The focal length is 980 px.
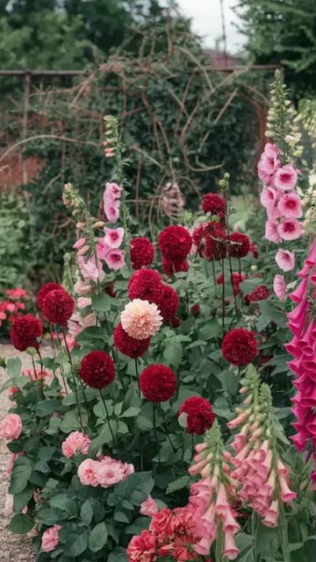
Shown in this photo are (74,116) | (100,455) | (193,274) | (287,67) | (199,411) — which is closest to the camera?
(199,411)

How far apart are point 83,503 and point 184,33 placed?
14.6 feet

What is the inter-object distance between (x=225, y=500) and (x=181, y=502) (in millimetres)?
1076

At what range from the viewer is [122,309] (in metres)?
3.58

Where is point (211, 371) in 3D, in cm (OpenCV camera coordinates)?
(19, 32, 343)

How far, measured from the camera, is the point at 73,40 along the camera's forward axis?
3490cm

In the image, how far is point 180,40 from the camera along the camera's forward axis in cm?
695

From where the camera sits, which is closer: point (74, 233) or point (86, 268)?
point (86, 268)

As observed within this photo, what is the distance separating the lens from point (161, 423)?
3370 millimetres

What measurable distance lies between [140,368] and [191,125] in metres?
3.65

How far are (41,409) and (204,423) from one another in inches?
37.9

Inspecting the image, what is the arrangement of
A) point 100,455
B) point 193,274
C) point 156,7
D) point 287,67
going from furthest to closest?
point 156,7, point 287,67, point 193,274, point 100,455

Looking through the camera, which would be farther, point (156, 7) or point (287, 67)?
point (156, 7)

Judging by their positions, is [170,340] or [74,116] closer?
[170,340]

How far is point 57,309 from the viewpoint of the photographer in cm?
330

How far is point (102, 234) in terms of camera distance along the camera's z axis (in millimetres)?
6202

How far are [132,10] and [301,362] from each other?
39.4m

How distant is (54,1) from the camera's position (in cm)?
3995

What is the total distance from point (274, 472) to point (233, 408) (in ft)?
2.98

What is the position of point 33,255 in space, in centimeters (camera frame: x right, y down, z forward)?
(-95, -20, 752)

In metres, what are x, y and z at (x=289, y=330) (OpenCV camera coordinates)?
(0.46, 0.17, 3.40)

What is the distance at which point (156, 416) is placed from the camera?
3.39 m

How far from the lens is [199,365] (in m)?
3.47
